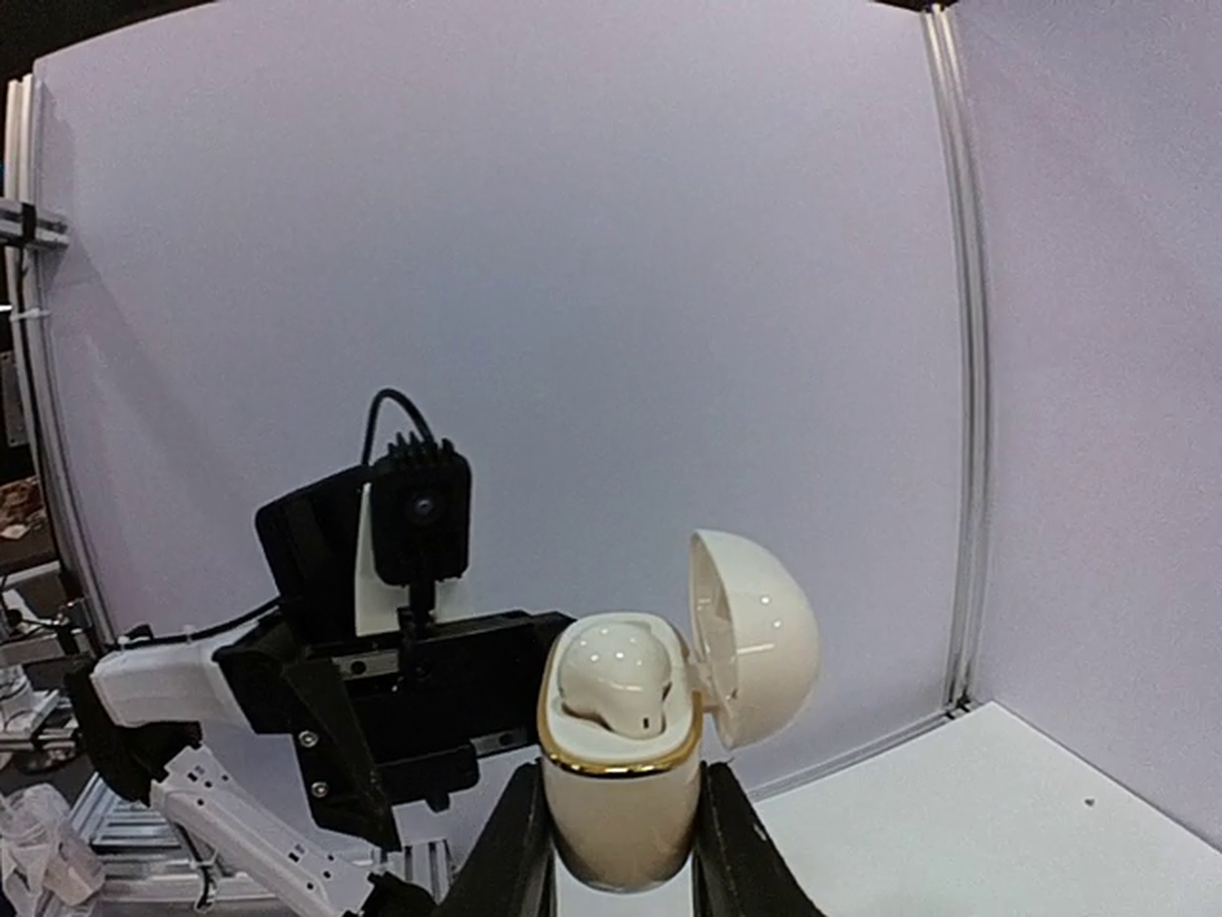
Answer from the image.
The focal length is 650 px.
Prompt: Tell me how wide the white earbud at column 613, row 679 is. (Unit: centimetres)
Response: 1.5 cm

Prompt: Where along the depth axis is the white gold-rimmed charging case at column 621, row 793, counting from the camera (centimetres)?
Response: 7.5 cm

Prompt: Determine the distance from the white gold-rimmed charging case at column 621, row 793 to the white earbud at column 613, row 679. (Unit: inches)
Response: 0.6 in

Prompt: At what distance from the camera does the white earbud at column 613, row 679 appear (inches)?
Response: 3.2 in

